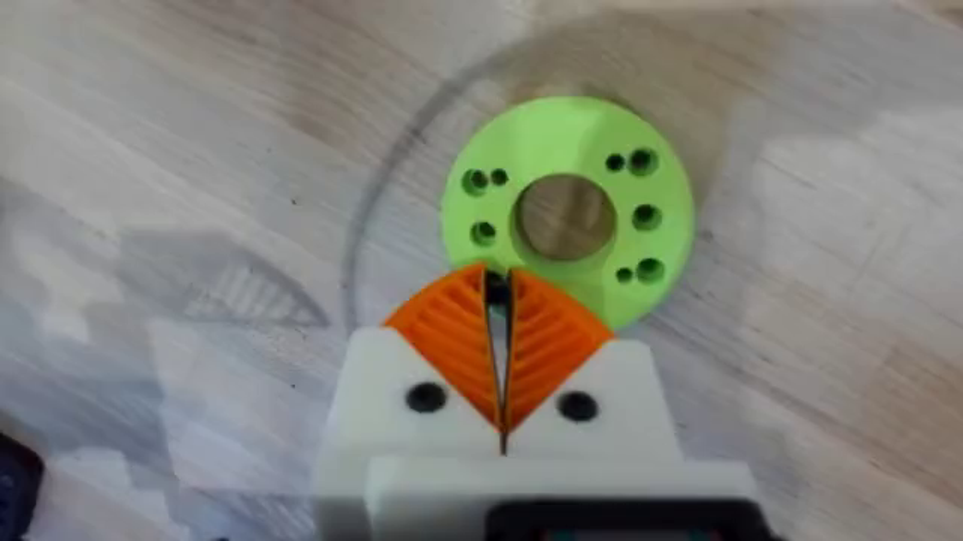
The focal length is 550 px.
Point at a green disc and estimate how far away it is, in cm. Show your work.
Pixel: (560, 136)
Opposite edges: (459, 156), (689, 245)
Size in pixels = √((689 - 459)² + (245 - 156)²) = 247 px
Actual size ≈ 8.3 cm
Depth = focal length · actual size / size in pixels = 550 · 8.3 / 247 = 18.5 cm
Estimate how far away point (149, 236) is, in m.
0.25
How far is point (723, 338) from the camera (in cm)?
21.8
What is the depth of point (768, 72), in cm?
18.8
